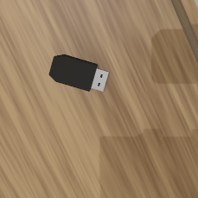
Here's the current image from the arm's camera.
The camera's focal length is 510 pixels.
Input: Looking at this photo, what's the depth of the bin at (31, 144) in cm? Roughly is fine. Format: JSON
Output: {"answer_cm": 37}
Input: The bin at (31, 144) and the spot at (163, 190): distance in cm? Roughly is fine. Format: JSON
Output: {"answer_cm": 10}
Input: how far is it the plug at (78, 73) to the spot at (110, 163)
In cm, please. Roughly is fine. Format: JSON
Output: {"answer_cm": 7}
